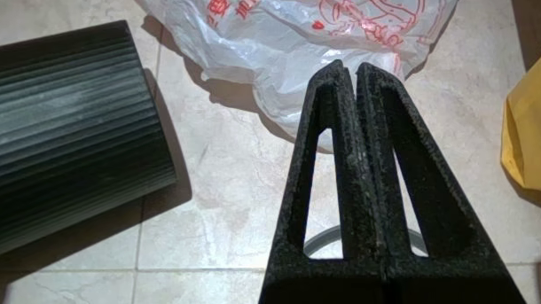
### I'd like to know which is nearer the camera: the surface at (217, 6) or the surface at (507, 79).
The surface at (217, 6) is the nearer one.

### From where this photo was taken, how far away is the surface at (82, 74)?
That's 23.4 in.

### Less than 10 in between the lens and the surface at (65, 192)?
no

### Which has the larger depth value, the surface at (65, 140) or the surface at (75, 279)?
Farther: the surface at (75, 279)

